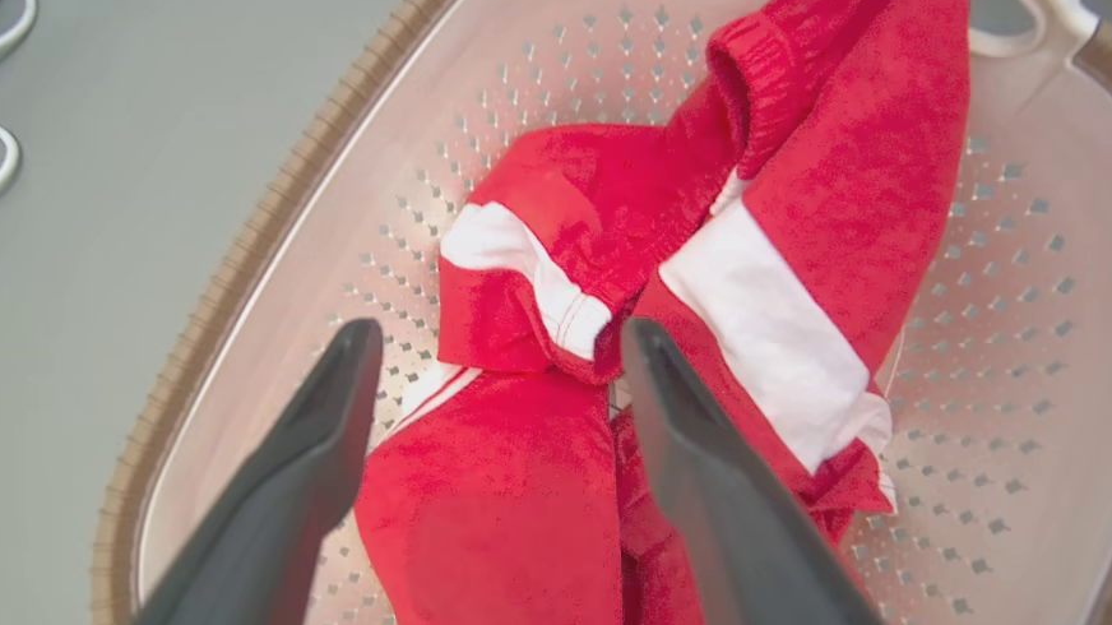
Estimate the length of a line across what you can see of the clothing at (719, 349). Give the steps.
Physical size: about 18.6 cm
Edge pixels: (439, 253), (884, 406)
Apparent size = sqrt((884 - 439)^2 + (406 - 253)^2) = 471 px
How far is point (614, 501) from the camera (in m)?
0.21
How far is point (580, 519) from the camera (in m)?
0.21
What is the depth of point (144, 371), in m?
0.36
